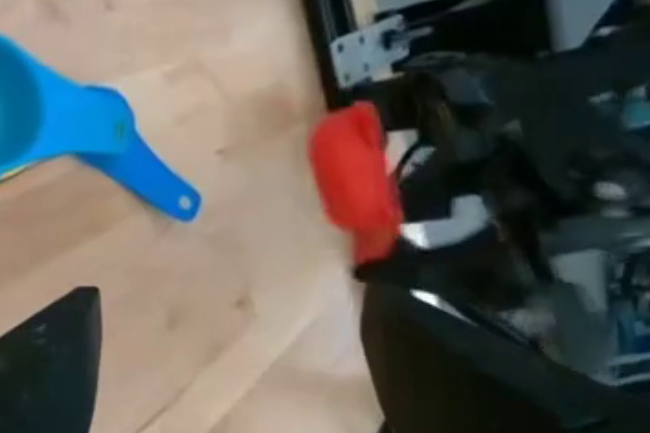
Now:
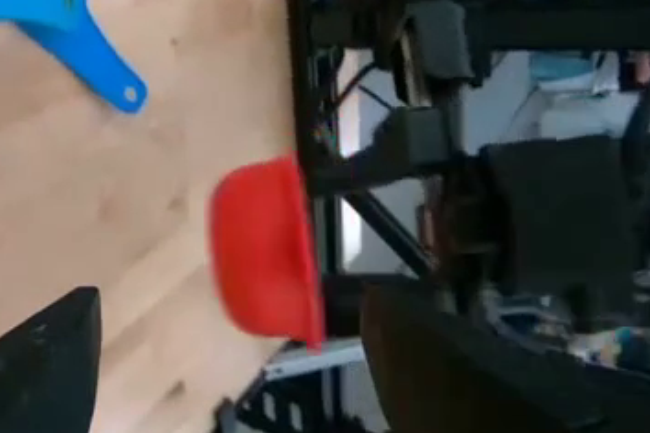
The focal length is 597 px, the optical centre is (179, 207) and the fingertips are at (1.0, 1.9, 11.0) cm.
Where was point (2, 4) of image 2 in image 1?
[62, 140]
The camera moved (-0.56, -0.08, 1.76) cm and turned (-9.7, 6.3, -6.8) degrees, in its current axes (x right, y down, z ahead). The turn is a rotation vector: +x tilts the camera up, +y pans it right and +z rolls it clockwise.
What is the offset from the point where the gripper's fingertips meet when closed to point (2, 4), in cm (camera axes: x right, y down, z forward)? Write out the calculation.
Same point in image 1: (62, 140)
Lens distortion: small
Without the rotation = (62, 140) rotated by (9.7, -6.3, 6.8) degrees = (2, 13)
Disparity in y = 13 − 4 = 9 px, too small to triangulate
Depth ≈ 27.2 cm
Right of the camera = (x − centre x) × depth / focal length = (2 − 179) × 27.2 / 597 = -8.1 cm
Down from the camera = (y − centre y) × depth / focal length = (4 − 207) × 27.2 / 597 = -9.2 cm
Offset = (right, down, depth) − fingertips = (-8.1, -9.2, 27.2) − (1.0, 1.9, 11.0) = (-9.1, -11.1, 16.2) cm
Is that point where the fingertips would close? no
